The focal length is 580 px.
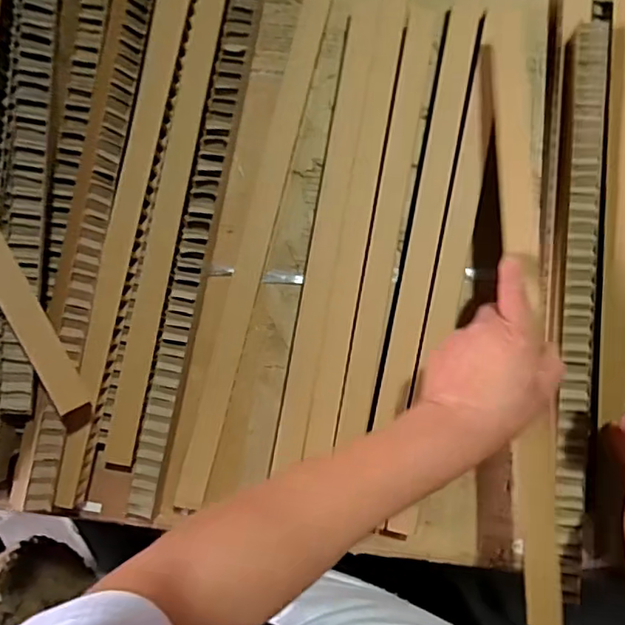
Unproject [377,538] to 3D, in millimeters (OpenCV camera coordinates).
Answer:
(58, 203, 516)

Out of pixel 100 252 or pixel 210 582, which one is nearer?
pixel 210 582

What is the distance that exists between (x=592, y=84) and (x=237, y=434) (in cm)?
43.6

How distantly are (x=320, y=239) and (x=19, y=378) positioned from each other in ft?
0.908

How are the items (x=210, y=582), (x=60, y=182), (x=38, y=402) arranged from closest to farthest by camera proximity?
(x=210, y=582), (x=38, y=402), (x=60, y=182)

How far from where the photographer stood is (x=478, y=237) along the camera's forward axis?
53.3 cm

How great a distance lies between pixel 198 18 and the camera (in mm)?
553

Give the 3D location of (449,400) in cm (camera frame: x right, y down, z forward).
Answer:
(9.4, 6.1, 39.4)

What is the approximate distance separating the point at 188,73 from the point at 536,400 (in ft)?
1.382

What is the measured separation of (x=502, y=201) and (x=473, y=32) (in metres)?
0.180

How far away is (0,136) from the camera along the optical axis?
49.0 centimetres

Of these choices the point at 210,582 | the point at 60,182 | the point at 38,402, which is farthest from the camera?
the point at 60,182

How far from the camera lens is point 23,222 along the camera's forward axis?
46.7cm

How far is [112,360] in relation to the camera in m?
0.519

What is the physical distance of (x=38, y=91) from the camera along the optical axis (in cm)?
48.1

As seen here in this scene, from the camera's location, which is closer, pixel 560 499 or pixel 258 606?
pixel 258 606

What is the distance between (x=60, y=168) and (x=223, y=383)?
0.813 feet

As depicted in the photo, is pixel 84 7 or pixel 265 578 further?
pixel 84 7

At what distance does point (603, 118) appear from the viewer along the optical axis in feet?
1.612

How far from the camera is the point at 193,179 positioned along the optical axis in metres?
0.545

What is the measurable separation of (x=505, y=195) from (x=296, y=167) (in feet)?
0.640

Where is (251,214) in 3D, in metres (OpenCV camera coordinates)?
(-0.057, -0.091, 0.538)

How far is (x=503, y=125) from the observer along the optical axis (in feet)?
1.594
